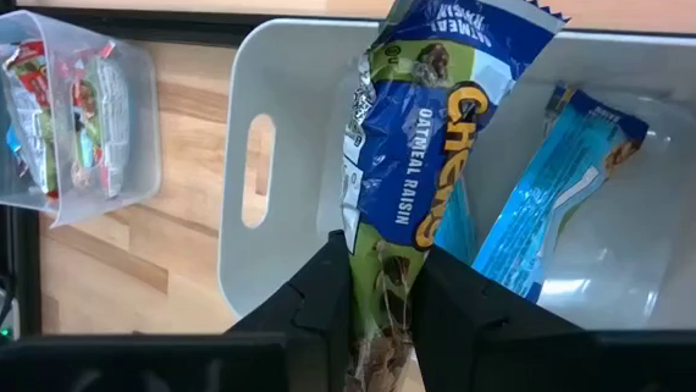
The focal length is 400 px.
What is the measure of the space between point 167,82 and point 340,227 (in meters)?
0.184

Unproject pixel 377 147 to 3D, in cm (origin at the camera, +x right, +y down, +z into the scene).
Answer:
(0.5, -0.9, 7.2)

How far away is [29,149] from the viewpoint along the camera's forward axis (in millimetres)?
328

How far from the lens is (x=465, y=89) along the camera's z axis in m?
0.067

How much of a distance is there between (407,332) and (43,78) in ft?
1.106

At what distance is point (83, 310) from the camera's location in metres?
0.414

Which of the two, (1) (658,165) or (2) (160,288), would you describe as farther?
(2) (160,288)

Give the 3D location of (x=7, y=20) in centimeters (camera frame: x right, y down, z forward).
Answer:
(-22.6, -11.7, 25.5)

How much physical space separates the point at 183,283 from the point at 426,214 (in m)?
0.307

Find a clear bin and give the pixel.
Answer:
(67, 101)

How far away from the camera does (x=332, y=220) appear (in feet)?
0.821

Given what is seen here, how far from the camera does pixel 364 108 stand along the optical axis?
0.242ft

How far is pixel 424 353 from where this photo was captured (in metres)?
0.087

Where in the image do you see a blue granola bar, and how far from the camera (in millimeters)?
(427,126), 69 millimeters

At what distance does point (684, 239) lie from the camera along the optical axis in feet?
0.530

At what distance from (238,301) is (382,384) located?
127 mm

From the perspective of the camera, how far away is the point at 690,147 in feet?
0.526

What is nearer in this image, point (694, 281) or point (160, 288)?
point (694, 281)

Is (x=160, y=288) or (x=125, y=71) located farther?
(x=160, y=288)
